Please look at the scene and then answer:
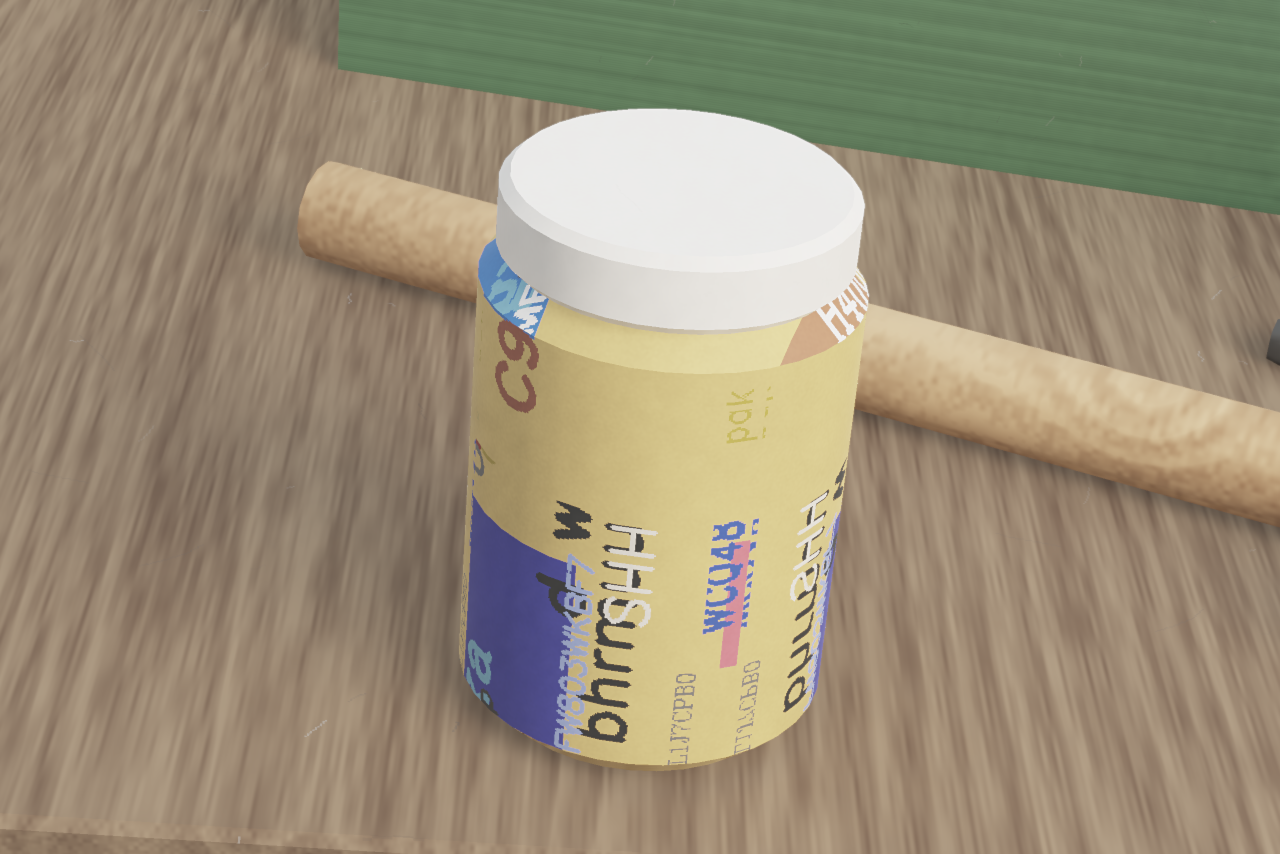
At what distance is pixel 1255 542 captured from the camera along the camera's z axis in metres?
0.605

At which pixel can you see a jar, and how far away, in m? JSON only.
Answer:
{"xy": [659, 434], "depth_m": 0.472}

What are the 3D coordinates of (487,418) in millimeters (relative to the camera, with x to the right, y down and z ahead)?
(-28, -2, 494)

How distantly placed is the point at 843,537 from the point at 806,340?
125 millimetres

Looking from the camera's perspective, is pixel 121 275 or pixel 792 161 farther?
pixel 121 275

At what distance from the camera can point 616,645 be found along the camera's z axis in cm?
49.5

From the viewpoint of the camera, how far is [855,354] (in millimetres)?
490

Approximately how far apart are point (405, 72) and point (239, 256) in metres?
0.125

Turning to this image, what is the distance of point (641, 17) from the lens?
76.8 centimetres

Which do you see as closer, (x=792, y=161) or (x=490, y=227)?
(x=792, y=161)

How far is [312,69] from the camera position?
0.795 meters

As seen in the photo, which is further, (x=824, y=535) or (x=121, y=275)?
(x=121, y=275)

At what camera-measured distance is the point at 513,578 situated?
0.500m

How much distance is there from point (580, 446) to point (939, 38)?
1.021 ft

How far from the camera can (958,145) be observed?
0.767 metres

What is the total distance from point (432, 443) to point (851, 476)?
95 mm

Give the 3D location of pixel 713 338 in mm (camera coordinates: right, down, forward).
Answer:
(13, -15, 469)

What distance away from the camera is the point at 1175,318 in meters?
0.697
